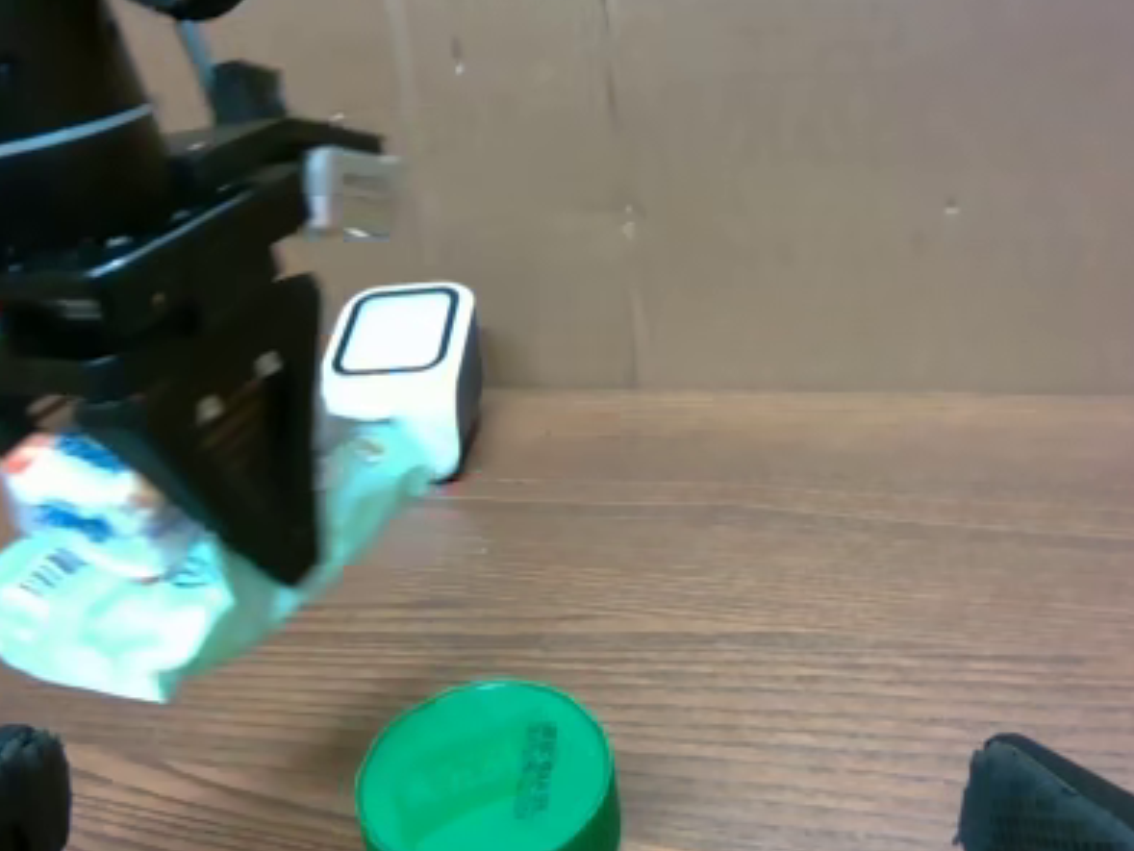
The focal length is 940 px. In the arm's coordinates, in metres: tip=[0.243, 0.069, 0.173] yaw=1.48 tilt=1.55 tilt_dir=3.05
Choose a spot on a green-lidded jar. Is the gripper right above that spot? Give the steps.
Green-lidded jar: at (486, 788)
Where the gripper would land: below the image
Gap right in the image ≈ -0.021 m
Gap up in the image ≈ 0.099 m
Image right, in the arm's axes = (cos(yaw), sin(yaw)) = (cos(1.48), sin(1.48)) = (0.091, 0.996)
Image up, in the arm's axes = (-sin(yaw), cos(yaw)) = (-0.996, 0.091)
Move = gap right × image right + gap up × image up = -0.021 × (0.091, 0.996) + 0.099 × (-0.996, 0.091) = (-0.101, -0.012) m
New position = tip + move = (0.243, 0.069) + (-0.101, -0.012) = (0.142, 0.057) m
Length of the move = √((-0.101)² + (-0.012)²) = 0.102 m
Lined up (within 0.02 m)? 0.102 ≥ 0.02, so no
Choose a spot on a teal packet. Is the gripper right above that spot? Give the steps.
Teal packet: at (96, 630)
Where the gripper would land: below the image
Gap right in the image ≈ -0.104 m
Gap up in the image ≈ 0.102 m
Image right, in the arm's axes = (cos(yaw), sin(yaw)) = (cos(1.48), sin(1.48)) = (0.091, 0.996)
Image up, in the arm's axes = (-sin(yaw), cos(yaw)) = (-0.996, 0.091)
Move = gap right × image right + gap up × image up = -0.104 × (0.091, 0.996) + 0.102 × (-0.996, 0.091) = (-0.111, -0.094) m
New position = tip + move = (0.243, 0.069) + (-0.111, -0.094) = (0.132, -0.025) m
Length of the move = √((-0.111)² + (-0.094)²) = 0.145 m
Lined up (within 0.02 m)? 0.145 ≥ 0.02, so no
